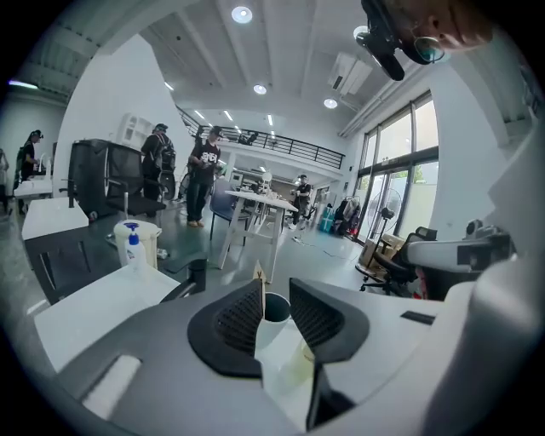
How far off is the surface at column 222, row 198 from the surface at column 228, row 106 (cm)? 625 cm
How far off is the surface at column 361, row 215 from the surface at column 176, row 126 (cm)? 636 cm
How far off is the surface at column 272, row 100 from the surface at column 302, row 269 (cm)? 665 cm
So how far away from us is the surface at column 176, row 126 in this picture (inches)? 109 in
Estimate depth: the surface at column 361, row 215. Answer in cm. 372 cm
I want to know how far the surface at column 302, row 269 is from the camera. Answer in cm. 154 cm
